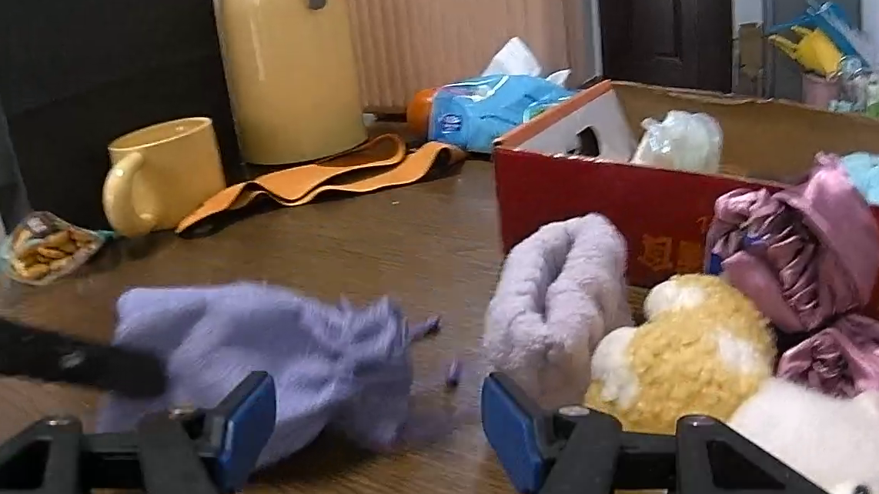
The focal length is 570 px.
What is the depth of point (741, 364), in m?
0.146
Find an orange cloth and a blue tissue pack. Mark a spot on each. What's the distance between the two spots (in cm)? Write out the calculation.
Orange cloth: pixel (318, 183), depth ≈ 49.6 cm
Blue tissue pack: pixel (495, 102), depth ≈ 50.9 cm
Difference across the image ≈ 17.8 cm
Depth difference = 50.9 − 49.6 = 1.3 cm
Straight-line distance = √(difference across the image² + depth difference²) = √(17.8² + 1.3²) = 17.8 cm
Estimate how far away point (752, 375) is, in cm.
14.2
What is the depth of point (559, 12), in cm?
57.2
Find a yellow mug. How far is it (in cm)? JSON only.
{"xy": [168, 175], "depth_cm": 44.7}
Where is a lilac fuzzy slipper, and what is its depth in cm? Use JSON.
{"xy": [556, 302], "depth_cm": 20.1}
